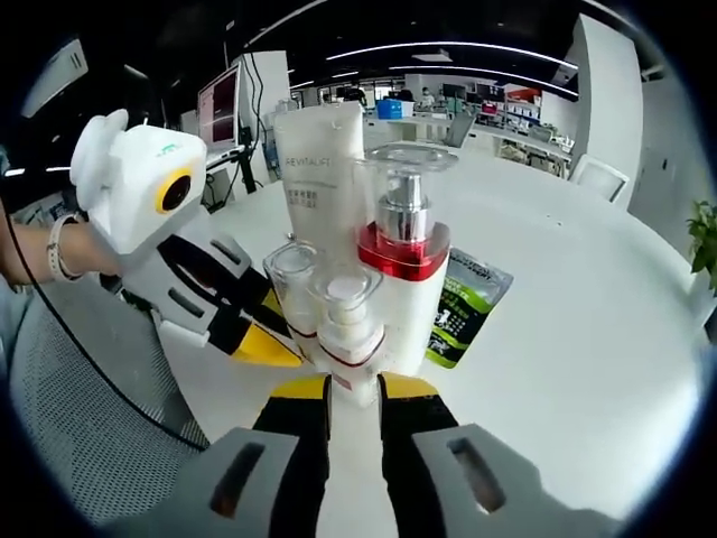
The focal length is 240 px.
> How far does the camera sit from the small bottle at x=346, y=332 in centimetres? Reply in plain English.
Relative to the camera, the small bottle at x=346, y=332 sits at a depth of 10.1 centimetres.
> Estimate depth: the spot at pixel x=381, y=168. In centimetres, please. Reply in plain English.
The distance between the lens and the spot at pixel x=381, y=168 is 8.3 centimetres.
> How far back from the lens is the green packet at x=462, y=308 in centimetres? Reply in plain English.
By my estimate, the green packet at x=462, y=308 is 22.2 centimetres from the camera.
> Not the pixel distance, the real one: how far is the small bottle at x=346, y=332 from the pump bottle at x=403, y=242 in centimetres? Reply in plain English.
The estimated distance from the pump bottle at x=403, y=242 to the small bottle at x=346, y=332 is 4.5 centimetres.
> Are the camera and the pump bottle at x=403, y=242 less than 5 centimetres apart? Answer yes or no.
no
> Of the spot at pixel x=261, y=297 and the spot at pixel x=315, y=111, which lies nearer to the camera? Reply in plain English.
Between the spot at pixel x=261, y=297 and the spot at pixel x=315, y=111, the one closer to the camera is the spot at pixel x=315, y=111.
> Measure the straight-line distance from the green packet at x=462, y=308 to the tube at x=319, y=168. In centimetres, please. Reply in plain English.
The distance from the green packet at x=462, y=308 to the tube at x=319, y=168 is 19.4 centimetres.
